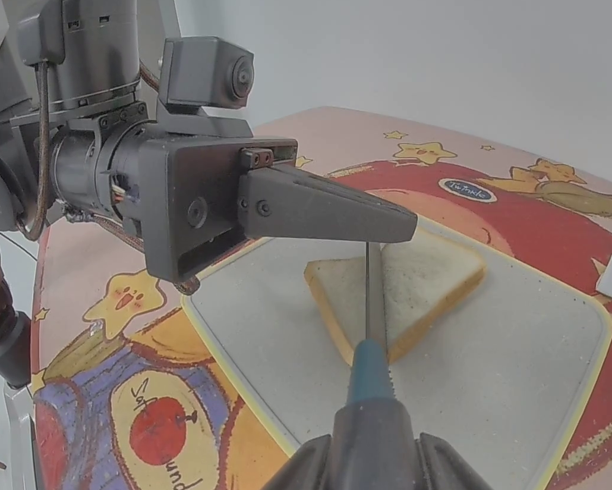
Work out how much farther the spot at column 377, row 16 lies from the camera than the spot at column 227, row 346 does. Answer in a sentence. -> The depth of the spot at column 377, row 16 exceeds that of the spot at column 227, row 346 by 26.8 centimeters.
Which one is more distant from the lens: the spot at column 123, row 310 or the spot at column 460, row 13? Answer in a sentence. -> Between the spot at column 123, row 310 and the spot at column 460, row 13, the one lying at greater depth is the spot at column 460, row 13.
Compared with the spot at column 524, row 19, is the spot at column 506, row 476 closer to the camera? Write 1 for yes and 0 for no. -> 1
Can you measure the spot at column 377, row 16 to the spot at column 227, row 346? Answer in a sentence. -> The estimated distance from the spot at column 227, row 346 to the spot at column 377, row 16 is 54.6 centimeters.
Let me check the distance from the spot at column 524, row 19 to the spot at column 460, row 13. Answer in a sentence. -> A string stretched from the spot at column 524, row 19 to the spot at column 460, row 13 would measure 9.3 centimeters.
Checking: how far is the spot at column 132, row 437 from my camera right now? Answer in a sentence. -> The camera is separated from the spot at column 132, row 437 by 15.0 centimeters.
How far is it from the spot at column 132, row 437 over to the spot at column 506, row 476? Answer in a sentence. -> A string stretched from the spot at column 132, row 437 to the spot at column 506, row 476 would measure 19.6 centimeters.
